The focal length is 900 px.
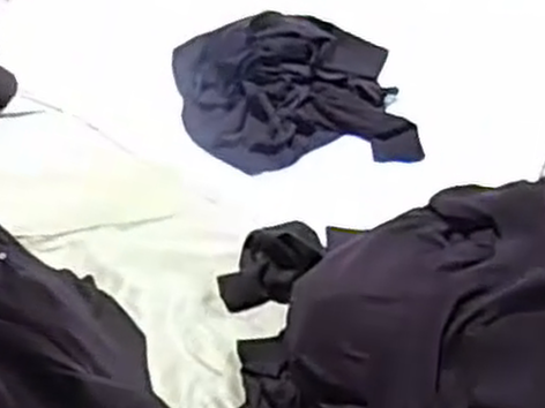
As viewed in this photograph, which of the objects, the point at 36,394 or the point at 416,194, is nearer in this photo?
the point at 36,394

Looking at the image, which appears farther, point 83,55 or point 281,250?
point 83,55

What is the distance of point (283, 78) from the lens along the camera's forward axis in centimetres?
137.7

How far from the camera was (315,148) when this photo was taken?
134.0cm

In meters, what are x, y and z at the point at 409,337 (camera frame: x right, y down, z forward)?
(0.126, 0.123, 0.837)

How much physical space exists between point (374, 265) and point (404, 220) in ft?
0.375

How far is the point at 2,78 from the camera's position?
2.554 ft

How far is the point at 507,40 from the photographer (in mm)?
1567

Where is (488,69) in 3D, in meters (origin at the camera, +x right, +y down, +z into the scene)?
(0.362, -0.225, 1.505)

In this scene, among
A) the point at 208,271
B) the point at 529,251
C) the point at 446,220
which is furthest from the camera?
the point at 208,271

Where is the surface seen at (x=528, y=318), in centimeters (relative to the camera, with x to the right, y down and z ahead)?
(22.8, 10.2, 80.9)

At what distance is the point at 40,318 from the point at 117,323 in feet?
0.456

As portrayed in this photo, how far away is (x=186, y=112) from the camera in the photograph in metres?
1.387

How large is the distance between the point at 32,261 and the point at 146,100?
372 millimetres

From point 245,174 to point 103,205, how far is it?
206 millimetres

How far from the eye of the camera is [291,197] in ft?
4.131

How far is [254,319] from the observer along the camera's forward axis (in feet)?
3.677

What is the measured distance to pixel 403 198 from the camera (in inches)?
49.73

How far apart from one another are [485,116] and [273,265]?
0.471 meters

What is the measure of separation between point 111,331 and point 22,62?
564 millimetres

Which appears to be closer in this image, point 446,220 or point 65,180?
point 446,220

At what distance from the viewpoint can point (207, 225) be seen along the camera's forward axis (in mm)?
1219

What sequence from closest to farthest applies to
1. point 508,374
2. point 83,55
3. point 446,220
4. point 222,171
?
point 508,374 < point 446,220 < point 222,171 < point 83,55
